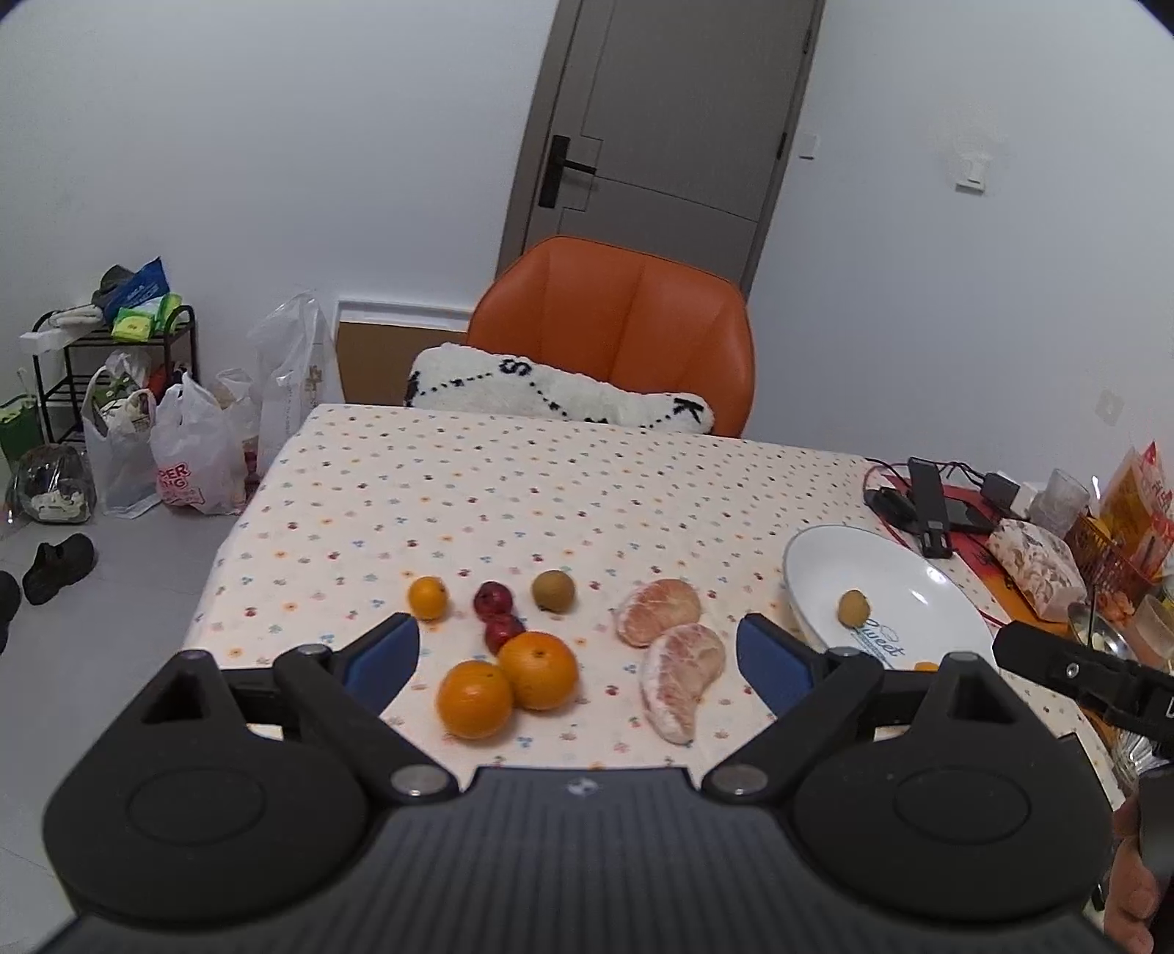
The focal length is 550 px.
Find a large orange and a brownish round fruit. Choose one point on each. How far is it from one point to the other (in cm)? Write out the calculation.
Large orange: at (540, 664), depth ~ 26.4 cm
Brownish round fruit: at (552, 588), depth ~ 33.5 cm
Gap across the image ~ 2.7 cm
Depth gap = 33.5 - 26.4 = 7.1 cm
Distance = sqrt(gap across the image**2 + depth gap**2) = sqrt(2.7**2 + 7.1**2) = 7.6 cm
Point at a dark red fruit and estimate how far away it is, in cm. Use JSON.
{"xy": [495, 601], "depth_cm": 31.4}
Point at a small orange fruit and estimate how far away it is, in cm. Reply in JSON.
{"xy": [475, 697], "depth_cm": 23.8}
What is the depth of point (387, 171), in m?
1.35
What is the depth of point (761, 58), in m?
1.33
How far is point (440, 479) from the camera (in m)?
0.44
